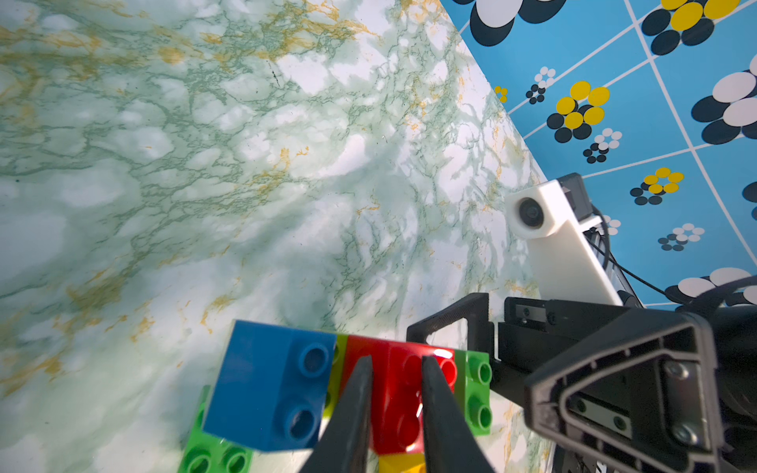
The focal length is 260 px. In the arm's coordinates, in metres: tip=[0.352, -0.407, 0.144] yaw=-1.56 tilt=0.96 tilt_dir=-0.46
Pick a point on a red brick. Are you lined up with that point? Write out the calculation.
Red brick: at (399, 385)
Going straight down, the gripper lands at: (390, 372)
Offset right in the image ≈ 0.002 m
Offset up in the image ≈ -0.004 m
Image right, in the arm's axes = (cos(yaw), sin(yaw)) = (cos(-1.56), sin(-1.56)) = (0.011, -1.000)
Image up, in the arm's axes = (-sin(yaw), cos(yaw)) = (1.000, 0.011)
Move = offset right × image right + offset up × image up = 0.002 × (0.011, -1.000) + (-0.004) × (1.000, 0.011) = (-0.004, -0.002) m
New position = tip + move = (0.352, -0.407) + (-0.004, -0.002) = (0.348, -0.409) m
Distance to move = √((-0.004)² + (-0.002)²) = 0.004 m
Lined up (within 0.02 m)? 0.004 < 0.02, so yes
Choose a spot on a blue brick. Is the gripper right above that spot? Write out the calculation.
Blue brick: at (266, 380)
Going straight down, the gripper lands at: (390, 372)
Offset right in the image ≈ -0.040 m
Offset up in the image ≈ -0.001 m
Image right, in the arm's axes = (cos(yaw), sin(yaw)) = (cos(-1.56), sin(-1.56)) = (0.011, -1.000)
Image up, in the arm's axes = (-sin(yaw), cos(yaw)) = (1.000, 0.011)
Move = offset right × image right + offset up × image up = -0.040 × (0.011, -1.000) + (-0.001) × (1.000, 0.011) = (-0.001, 0.040) m
New position = tip + move = (0.352, -0.407) + (-0.001, 0.040) = (0.351, -0.367) m
Distance to move = √((-0.001)² + 0.040²) = 0.040 m
Lined up (within 0.02 m)? 0.040 ≥ 0.02, so no
